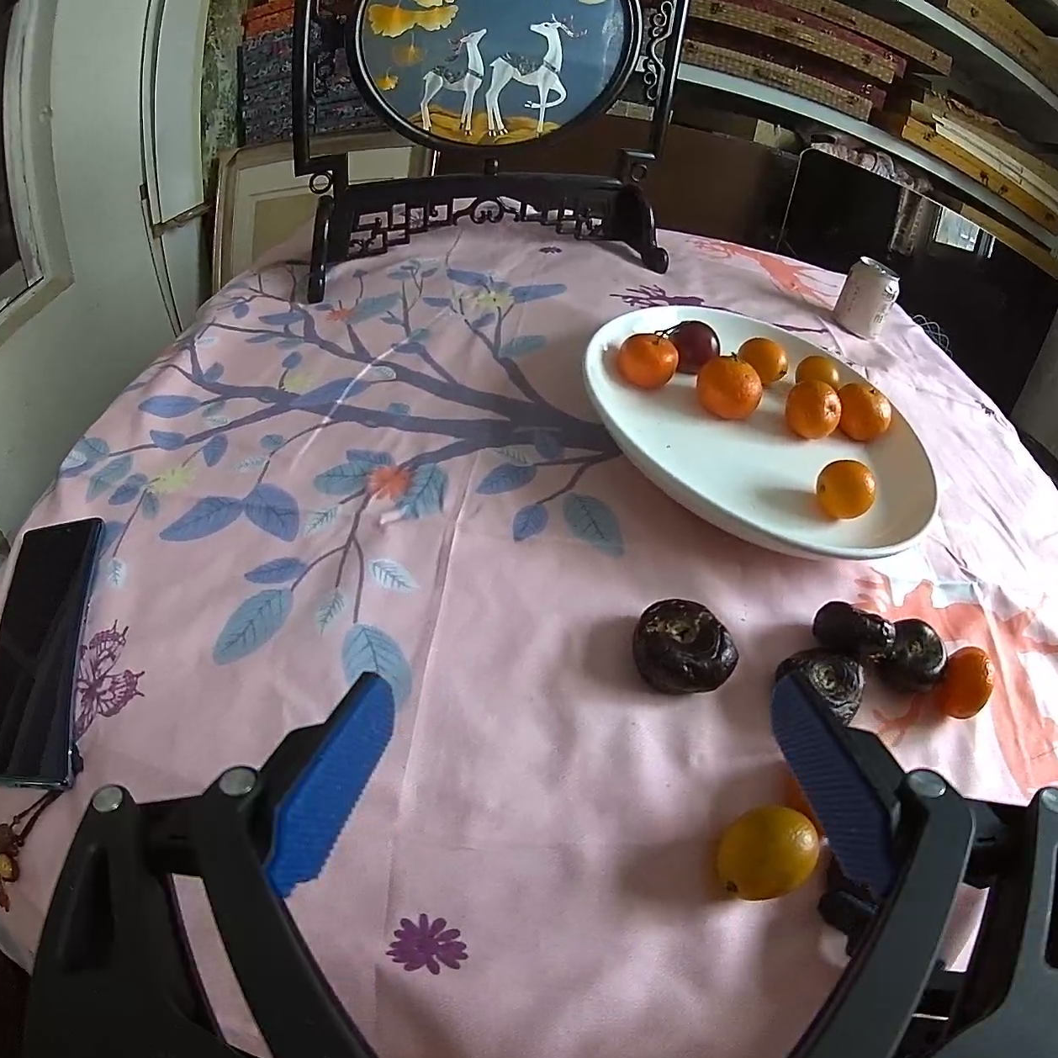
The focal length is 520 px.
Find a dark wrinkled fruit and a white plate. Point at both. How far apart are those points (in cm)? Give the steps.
Dark wrinkled fruit: at (685, 651), depth ≈ 20.3 cm
White plate: at (746, 476), depth ≈ 30.0 cm
Difference across the image ≈ 10.0 cm
Depth difference = 30.0 − 20.3 = 9.7 cm
Total distance = √(difference across the image² + depth difference²) = √(10.0² + 9.7²) = 13.9 cm
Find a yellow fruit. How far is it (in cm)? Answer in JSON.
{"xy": [769, 848], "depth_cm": 14.3}
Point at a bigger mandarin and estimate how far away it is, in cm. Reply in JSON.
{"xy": [727, 385], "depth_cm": 31.3}
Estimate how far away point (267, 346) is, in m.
0.35
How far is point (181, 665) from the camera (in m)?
0.17
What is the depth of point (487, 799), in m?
0.17
